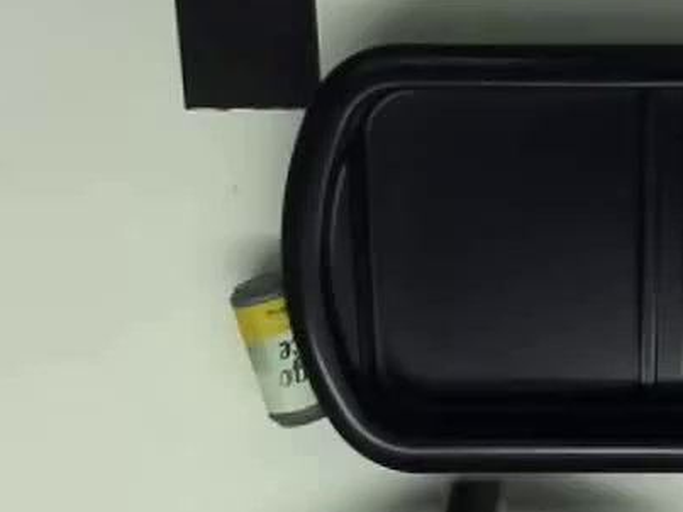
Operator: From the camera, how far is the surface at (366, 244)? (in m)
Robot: Close to 0.475m.
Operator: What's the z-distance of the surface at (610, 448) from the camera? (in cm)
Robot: Somewhere near 44.8cm.
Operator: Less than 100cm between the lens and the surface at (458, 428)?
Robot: Yes.
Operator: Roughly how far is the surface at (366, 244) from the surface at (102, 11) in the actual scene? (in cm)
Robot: It comes to 12.4cm.
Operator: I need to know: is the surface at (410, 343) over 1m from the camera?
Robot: No.
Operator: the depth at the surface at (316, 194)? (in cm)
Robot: Its depth is about 45.0cm.
